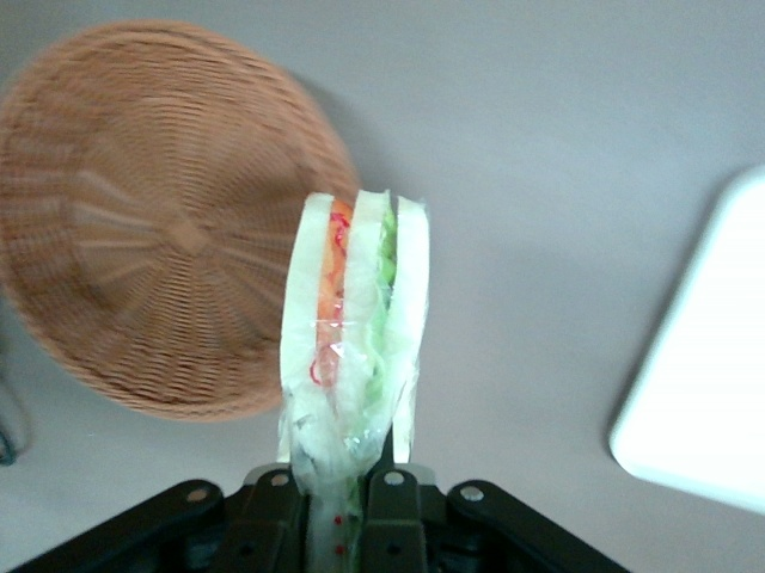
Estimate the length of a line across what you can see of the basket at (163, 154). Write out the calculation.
Real size ≈ 28.7 cm
Opposite edges: (91, 386), (220, 37)
Size in the image = √((220 − 91)² + (386 − 37)²) = 372 px
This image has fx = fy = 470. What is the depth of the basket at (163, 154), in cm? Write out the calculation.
Distance = focal length × real size / size in the image = 470 × 28.7 / 372 = 36.3 cm
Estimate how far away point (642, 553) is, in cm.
43.0
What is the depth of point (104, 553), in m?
0.090
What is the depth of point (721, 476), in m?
0.398
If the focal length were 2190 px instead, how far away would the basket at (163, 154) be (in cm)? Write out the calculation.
Distance = focal length × real size / size in the image = 2190 × 28.7 / 372 = 169.0 cm
